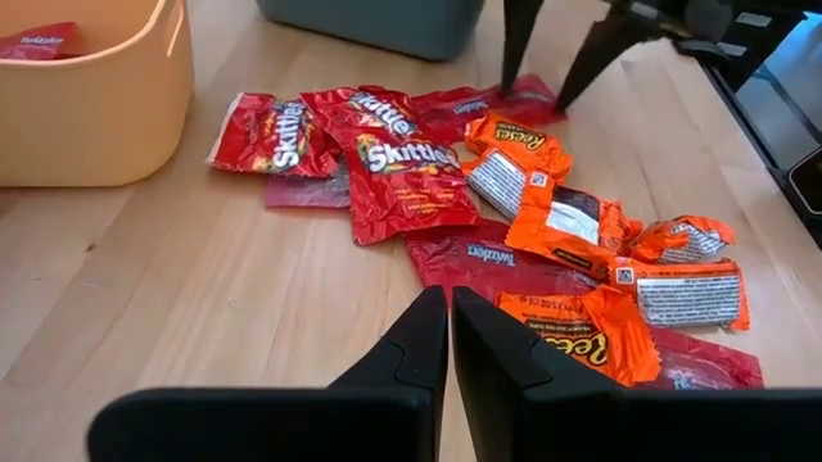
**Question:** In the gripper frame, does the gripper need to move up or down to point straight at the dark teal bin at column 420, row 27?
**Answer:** Up

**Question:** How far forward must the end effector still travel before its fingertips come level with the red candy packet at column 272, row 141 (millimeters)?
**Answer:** 145 mm

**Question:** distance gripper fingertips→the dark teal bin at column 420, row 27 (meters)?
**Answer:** 0.278 m

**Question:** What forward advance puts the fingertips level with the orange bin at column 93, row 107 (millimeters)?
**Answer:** 81 mm

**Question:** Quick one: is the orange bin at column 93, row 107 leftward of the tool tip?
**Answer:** Yes

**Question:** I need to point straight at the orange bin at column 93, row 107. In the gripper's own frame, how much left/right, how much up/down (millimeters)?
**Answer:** 143 mm to the left, then 47 mm up

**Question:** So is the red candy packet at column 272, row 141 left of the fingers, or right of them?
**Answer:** Left

